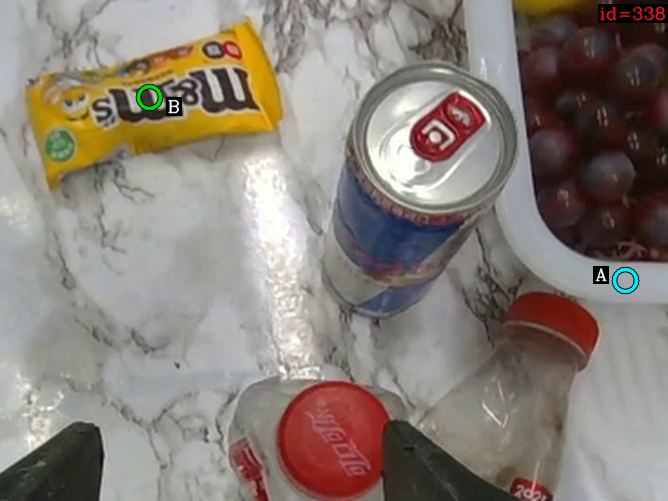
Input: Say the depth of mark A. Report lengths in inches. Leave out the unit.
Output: 9.4
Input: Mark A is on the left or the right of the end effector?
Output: right
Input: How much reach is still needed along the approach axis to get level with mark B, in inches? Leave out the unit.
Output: 9.0
